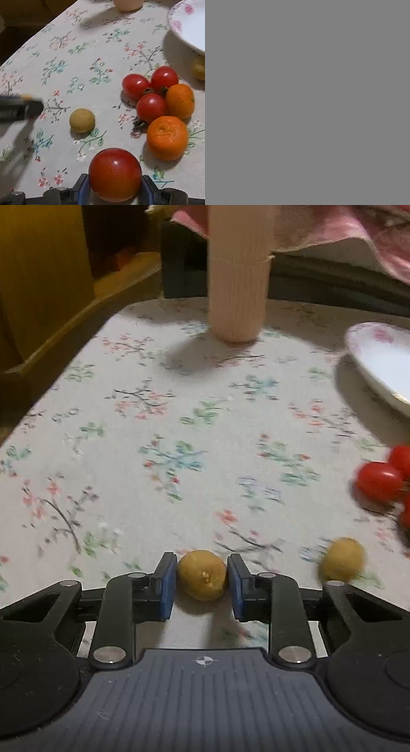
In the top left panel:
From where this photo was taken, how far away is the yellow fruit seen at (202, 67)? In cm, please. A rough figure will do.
19cm
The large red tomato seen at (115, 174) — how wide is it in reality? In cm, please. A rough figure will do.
4cm
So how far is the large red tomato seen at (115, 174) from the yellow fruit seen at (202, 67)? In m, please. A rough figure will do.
0.14m
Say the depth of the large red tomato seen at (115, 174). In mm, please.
125mm
